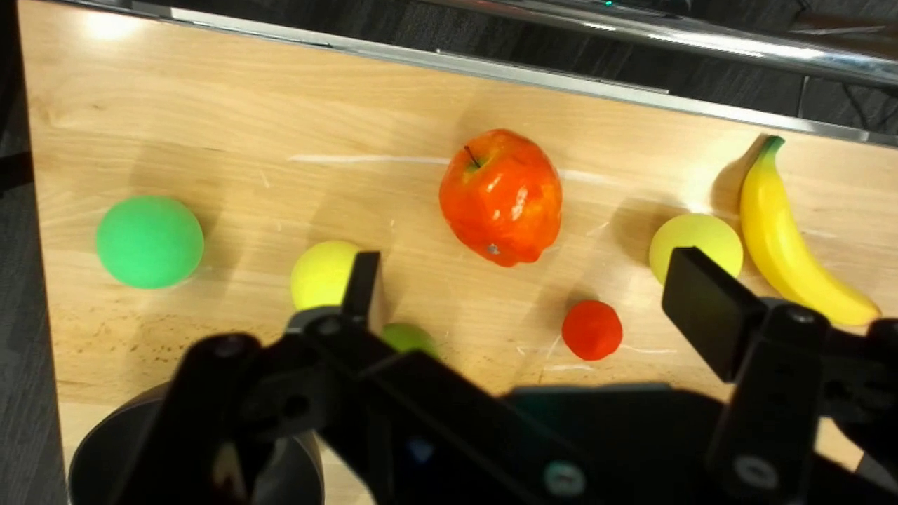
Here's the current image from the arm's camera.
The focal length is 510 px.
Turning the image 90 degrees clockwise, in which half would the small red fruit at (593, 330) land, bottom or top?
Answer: Bottom
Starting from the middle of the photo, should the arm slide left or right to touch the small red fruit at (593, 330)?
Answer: Right
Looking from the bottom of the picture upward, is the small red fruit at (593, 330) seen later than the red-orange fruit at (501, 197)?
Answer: No
